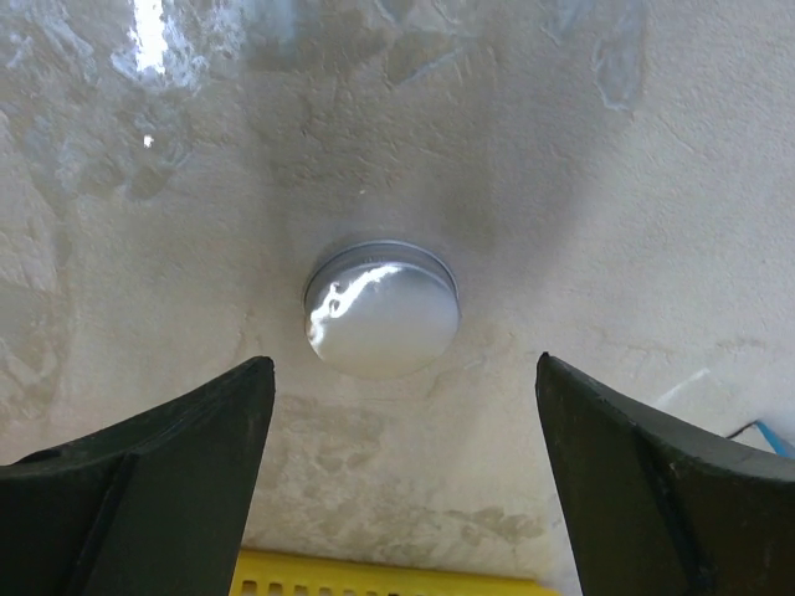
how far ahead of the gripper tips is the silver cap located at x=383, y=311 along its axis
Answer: 23 millimeters
